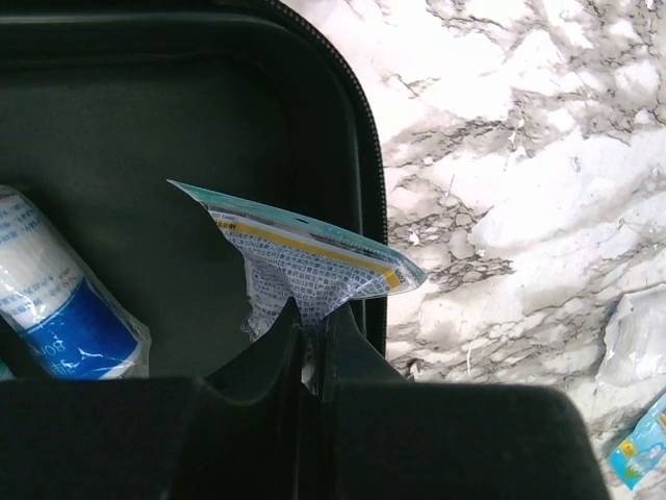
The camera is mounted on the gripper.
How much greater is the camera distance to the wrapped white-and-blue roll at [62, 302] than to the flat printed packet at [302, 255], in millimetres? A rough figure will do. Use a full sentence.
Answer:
Seen from the camera, the wrapped white-and-blue roll at [62, 302] lies further off than the flat printed packet at [302, 255] by about 24 mm.
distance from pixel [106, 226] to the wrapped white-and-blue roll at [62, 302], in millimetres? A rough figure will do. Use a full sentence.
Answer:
Taking depth into account, pixel [106, 226] and the wrapped white-and-blue roll at [62, 302] are 40 mm apart.
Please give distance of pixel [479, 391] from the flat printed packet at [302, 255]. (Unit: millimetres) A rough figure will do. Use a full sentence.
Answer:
From pixel [479, 391] to the flat printed packet at [302, 255] it is 101 mm.
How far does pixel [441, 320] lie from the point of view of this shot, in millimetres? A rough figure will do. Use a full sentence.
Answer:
Pixel [441, 320] is at a depth of 283 mm.
